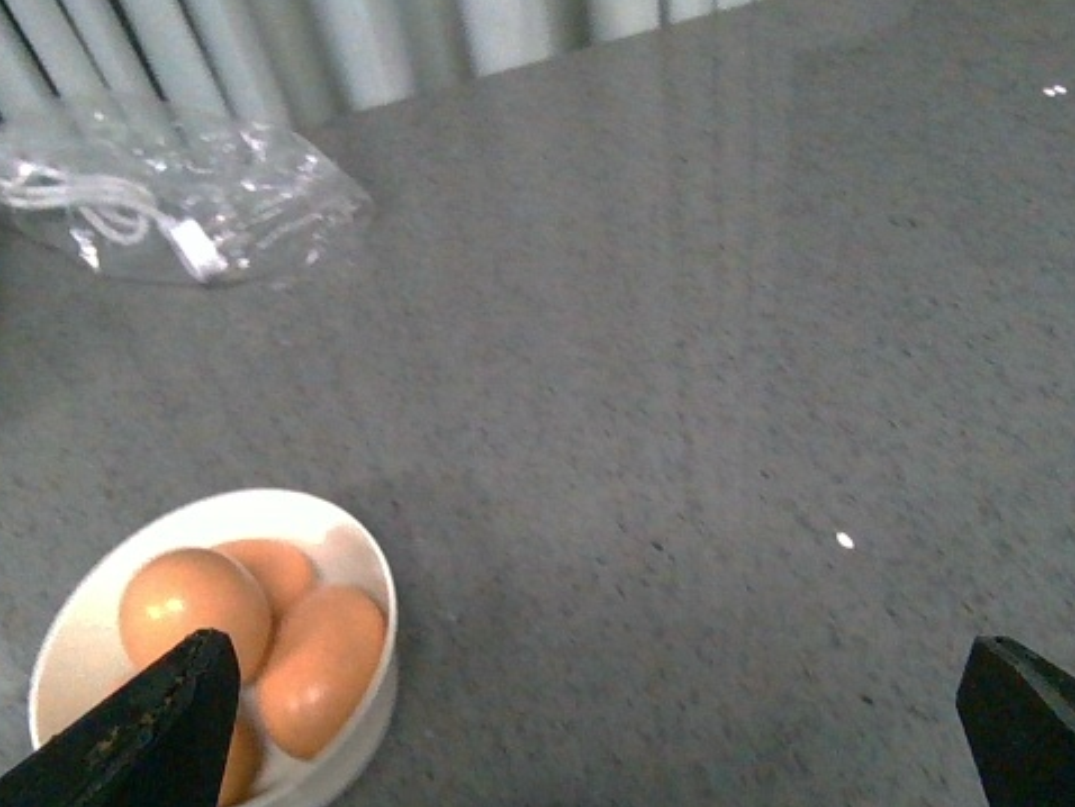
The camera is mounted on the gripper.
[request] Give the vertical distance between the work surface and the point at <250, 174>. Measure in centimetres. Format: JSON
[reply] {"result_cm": 3.9}
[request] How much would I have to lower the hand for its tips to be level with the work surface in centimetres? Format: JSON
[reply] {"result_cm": 18.4}
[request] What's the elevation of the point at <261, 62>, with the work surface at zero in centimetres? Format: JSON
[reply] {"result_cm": 4.5}
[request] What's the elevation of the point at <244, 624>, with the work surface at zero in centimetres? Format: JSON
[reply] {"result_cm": 6.5}
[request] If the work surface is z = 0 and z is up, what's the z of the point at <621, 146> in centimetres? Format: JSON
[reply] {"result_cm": 0.0}
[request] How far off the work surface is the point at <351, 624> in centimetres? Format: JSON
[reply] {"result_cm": 4.0}
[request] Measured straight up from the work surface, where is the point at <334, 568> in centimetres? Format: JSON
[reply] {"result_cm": 2.6}
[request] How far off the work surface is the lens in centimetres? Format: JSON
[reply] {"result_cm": 27.4}
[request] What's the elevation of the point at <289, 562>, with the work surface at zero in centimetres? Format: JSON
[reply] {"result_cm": 3.5}
